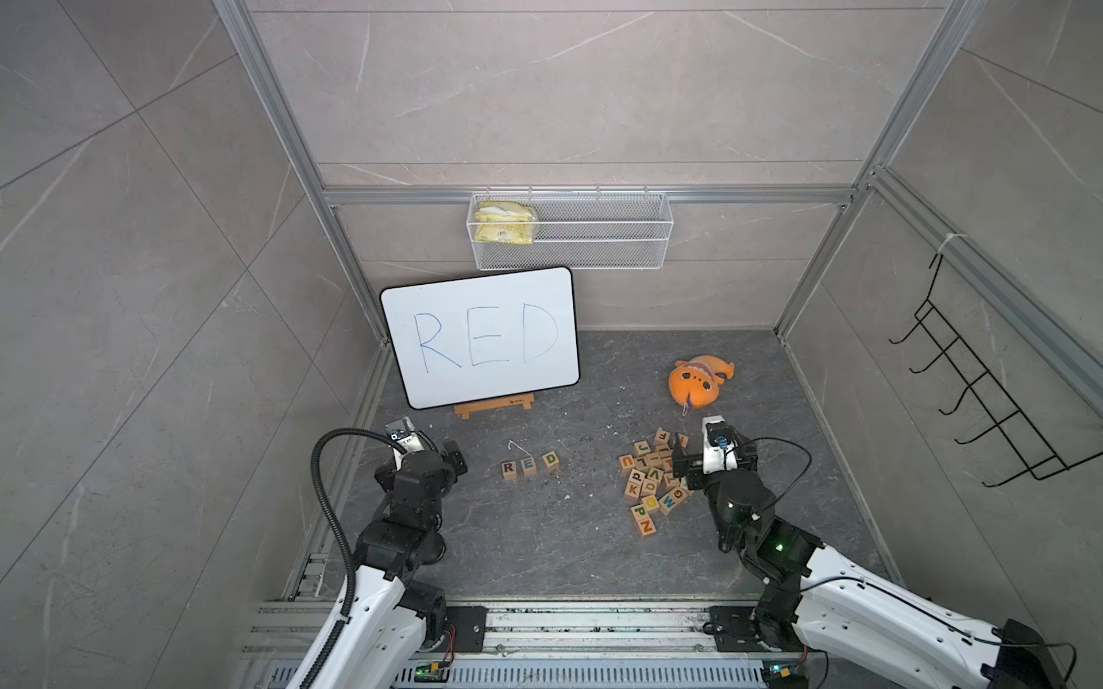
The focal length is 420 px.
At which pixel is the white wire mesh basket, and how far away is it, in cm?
(631, 237), 90.1 cm
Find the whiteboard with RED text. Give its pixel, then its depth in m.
(455, 341), 0.946 m
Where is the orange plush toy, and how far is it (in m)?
(695, 383), 1.009 m
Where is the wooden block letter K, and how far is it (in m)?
(632, 492), 0.890 m
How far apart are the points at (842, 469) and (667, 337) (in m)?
0.541
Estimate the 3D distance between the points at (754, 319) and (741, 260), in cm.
23.9
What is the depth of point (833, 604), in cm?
53.2
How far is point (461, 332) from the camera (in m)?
0.946
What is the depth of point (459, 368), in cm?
97.7
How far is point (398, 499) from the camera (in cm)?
57.5
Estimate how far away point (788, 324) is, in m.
1.229
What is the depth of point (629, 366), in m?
1.159
